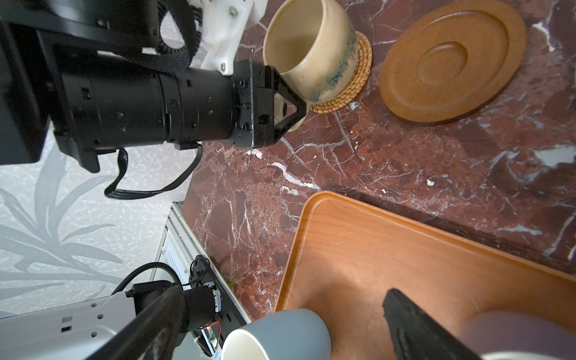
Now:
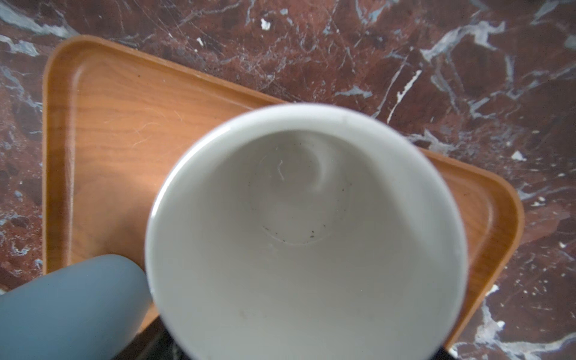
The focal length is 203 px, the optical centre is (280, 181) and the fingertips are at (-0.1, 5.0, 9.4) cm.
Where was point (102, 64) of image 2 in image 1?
[327, 201]
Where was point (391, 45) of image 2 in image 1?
[556, 197]
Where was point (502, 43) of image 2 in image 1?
out of view
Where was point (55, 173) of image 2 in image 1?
[294, 252]
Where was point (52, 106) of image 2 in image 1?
[302, 219]
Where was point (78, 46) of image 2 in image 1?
[321, 194]
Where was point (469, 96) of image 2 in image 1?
out of view
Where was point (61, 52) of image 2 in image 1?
[313, 197]
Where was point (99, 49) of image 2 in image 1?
[329, 195]
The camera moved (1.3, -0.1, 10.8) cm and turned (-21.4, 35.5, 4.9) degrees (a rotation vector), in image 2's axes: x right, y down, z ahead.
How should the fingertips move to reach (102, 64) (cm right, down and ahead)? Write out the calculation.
Same point in image 1: (327, 201)
Lens distortion: small
Without the rotation = (327, 201) rotated by (21.4, -35.5, -4.9) degrees = (192, 121)
Disparity in x = 192 - 102 = 90 px
Pixels from centre = 192 - 280 = -88 px
Depth = (focal length * move right - pixels from centre * move ahead) / disparity = (203 * 1.3 - (-88) * 10.8) / 90 = (263.9 - (-950.4)) / 90 = 1214.3 / 90 = 13.5 cm
Right of the camera: about -11.9 cm
Down from the camera: about -7.3 cm
From the fingertips = (right, down, depth) - fingertips = (-11.9, -7.3, 13.5) - (-0.1, 5.0, 9.4) = (-11.8, -12.3, 4.1) cm
If I closed now, would that point be between the fingertips? no
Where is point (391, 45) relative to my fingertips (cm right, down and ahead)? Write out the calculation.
Same point in image 1: (556, 197)
Lens distortion: small, but non-square pixels can throw off triangulation
Depth: about 11.8 cm
Right of the camera: about 6.5 cm
Down from the camera: about -7.4 cm
From the fingertips = (right, down, depth) - fingertips = (6.5, -7.4, 11.8) - (-0.1, 5.0, 9.4) = (6.6, -12.4, 2.4) cm
If I closed now, would that point be between the fingertips? no
